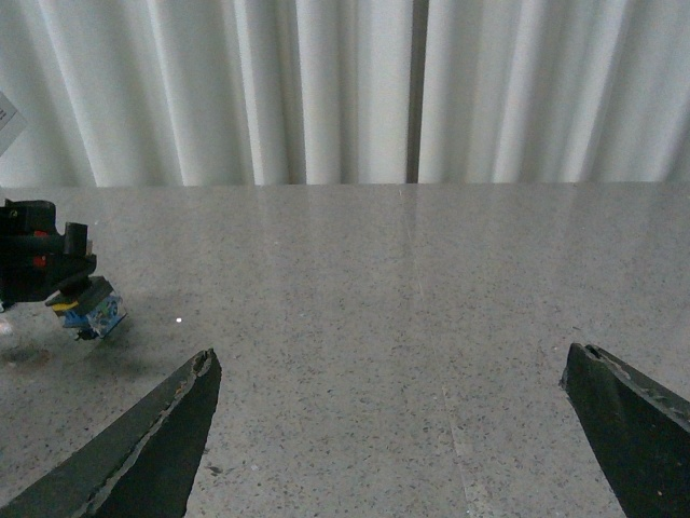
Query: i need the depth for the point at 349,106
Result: 25.8 inches
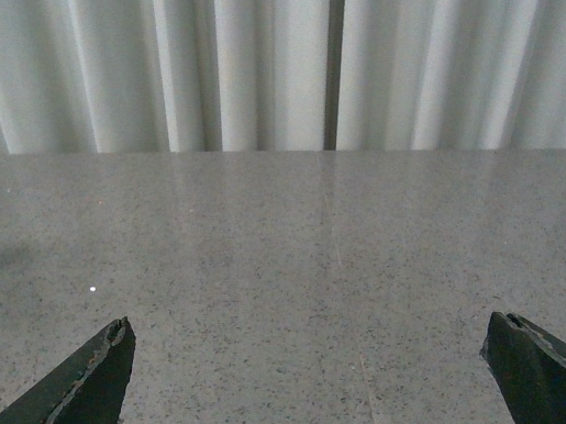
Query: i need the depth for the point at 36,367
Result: 11.3 inches
